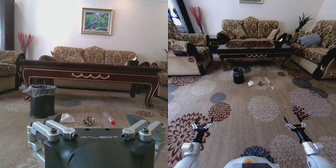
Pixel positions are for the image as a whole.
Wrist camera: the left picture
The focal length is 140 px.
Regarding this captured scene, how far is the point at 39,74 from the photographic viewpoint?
1.677 meters

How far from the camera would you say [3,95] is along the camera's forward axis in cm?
198.5

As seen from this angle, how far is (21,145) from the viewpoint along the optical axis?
2.507 ft

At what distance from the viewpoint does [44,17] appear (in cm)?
361.3

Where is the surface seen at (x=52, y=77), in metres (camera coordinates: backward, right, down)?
(-1.651, -0.378, -0.073)

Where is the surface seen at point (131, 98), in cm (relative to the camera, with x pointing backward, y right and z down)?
(-223.0, 77.4, 23.9)

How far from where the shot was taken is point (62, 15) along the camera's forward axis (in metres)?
3.586

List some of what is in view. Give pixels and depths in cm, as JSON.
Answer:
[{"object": "bin", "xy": [42, 101], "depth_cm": 116.2}]

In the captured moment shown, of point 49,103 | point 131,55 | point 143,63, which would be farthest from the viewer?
point 131,55

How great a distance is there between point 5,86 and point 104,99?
1485 mm

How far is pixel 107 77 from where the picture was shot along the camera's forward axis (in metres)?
1.647

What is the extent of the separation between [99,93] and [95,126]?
1.521 meters

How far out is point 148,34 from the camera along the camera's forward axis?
3540mm

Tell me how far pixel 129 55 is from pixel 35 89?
2.737 meters

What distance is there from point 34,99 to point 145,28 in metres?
3.488

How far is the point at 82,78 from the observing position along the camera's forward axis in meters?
1.661

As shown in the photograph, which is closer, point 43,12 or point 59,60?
point 59,60
